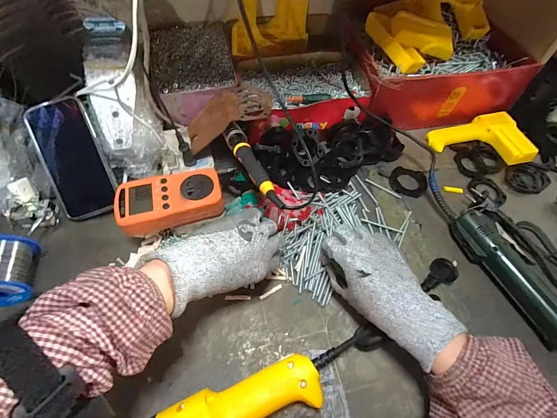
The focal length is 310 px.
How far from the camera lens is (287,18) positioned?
581 mm

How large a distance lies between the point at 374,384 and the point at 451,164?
0.378m

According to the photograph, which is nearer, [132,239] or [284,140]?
[132,239]

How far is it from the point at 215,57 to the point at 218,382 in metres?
0.511

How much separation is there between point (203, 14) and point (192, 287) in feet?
1.751

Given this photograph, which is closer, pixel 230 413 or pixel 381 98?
pixel 230 413

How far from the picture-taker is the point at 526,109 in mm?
546

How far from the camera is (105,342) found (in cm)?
21.5

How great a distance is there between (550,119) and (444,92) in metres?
0.238

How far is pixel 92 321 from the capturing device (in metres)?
0.219

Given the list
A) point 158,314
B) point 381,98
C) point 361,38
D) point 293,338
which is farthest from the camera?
point 361,38

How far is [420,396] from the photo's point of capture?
32.7 cm

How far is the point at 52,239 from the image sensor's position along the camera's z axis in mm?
424

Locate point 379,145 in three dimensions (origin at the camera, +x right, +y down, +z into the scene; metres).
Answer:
(0.170, -0.108, 0.510)

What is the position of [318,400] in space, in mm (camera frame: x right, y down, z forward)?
(38, 183, 296)

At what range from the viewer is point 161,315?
248mm

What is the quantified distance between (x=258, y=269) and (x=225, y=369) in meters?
0.121

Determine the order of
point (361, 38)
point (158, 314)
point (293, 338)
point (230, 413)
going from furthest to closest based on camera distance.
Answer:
point (361, 38), point (293, 338), point (230, 413), point (158, 314)

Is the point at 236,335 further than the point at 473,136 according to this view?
No

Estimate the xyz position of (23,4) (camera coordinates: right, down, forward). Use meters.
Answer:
(-0.363, -0.293, 0.448)

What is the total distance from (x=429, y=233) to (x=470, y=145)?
0.217m

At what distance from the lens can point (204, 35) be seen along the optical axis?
0.570 meters

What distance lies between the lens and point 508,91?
530mm
